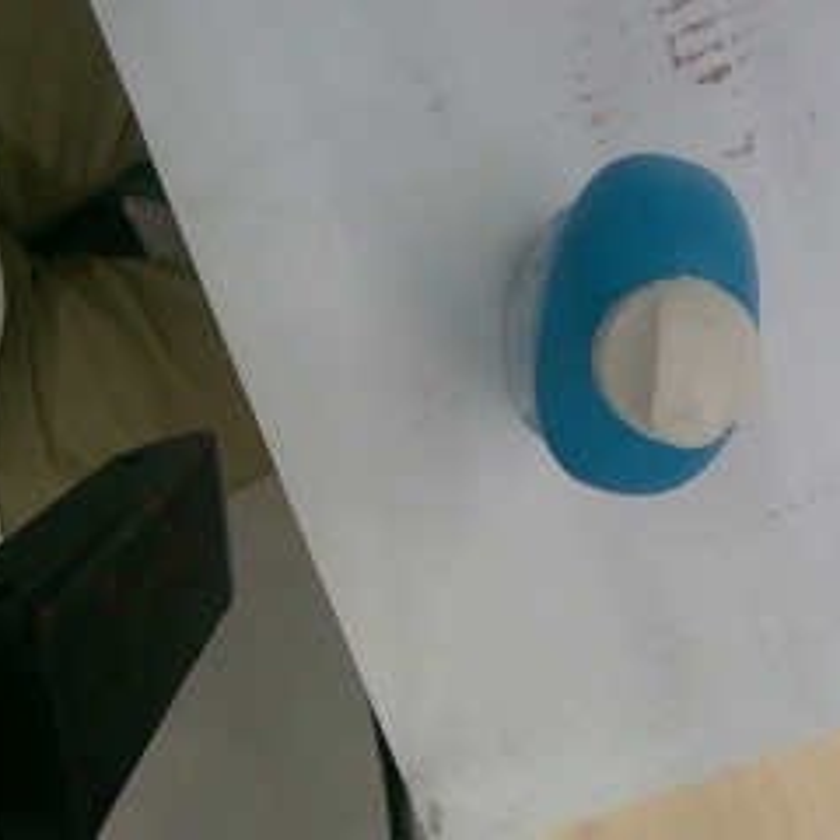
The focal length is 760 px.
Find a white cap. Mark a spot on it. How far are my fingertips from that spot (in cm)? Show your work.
Where the fingertips would meet: at (552, 463), depth ~ 11.2 cm
White cap: at (677, 337), depth ~ 14.5 cm
Forward = object depth - fingertip depth = 14.5 - 11.2 = 3.3 cm
Right of the fingertips ~ 2.6 cm
Down from the fingertips ~ -2.2 cm
Straight-line distance = sqrt(forward**2 + right**2 + down**2) = sqrt(3.3**2 + 2.6**2 + (-2.2)**2) = 4.7 cm
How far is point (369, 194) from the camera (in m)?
0.329
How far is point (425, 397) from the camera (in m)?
0.341
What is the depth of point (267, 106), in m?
0.322
